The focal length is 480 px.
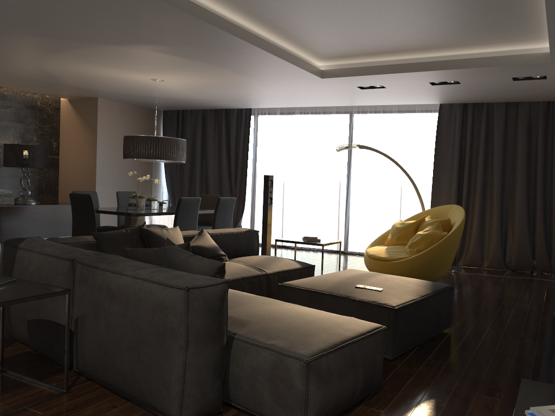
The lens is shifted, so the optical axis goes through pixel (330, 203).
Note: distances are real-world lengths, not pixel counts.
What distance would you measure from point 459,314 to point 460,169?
3.37 metres

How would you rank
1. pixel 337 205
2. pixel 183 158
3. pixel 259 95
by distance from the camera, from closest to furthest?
pixel 183 158 < pixel 259 95 < pixel 337 205

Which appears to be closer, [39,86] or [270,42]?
[270,42]

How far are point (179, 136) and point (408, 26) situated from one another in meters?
6.09

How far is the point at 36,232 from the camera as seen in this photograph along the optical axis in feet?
24.4

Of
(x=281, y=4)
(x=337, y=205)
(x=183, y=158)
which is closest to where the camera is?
(x=281, y=4)

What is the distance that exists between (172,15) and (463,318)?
365 centimetres

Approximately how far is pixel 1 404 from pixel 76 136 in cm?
683

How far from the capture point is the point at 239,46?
15.3 feet

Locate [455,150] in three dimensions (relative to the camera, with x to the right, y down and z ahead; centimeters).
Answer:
(192, -81, 729)

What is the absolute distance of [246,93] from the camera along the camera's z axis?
7136mm

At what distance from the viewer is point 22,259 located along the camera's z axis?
10.4ft

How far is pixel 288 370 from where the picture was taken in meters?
2.20

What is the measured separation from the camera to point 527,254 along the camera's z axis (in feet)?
23.2

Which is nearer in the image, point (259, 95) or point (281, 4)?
point (281, 4)

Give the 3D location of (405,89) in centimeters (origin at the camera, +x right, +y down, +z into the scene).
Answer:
(101, -151, 632)

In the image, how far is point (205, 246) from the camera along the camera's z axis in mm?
4242

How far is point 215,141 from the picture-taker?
29.9 ft

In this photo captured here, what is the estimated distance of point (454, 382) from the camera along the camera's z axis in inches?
115

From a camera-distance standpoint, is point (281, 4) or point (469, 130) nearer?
point (281, 4)

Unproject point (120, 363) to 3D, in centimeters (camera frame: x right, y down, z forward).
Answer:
(-106, 81, 240)

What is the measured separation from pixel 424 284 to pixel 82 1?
11.3 feet

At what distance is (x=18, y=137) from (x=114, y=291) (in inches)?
268
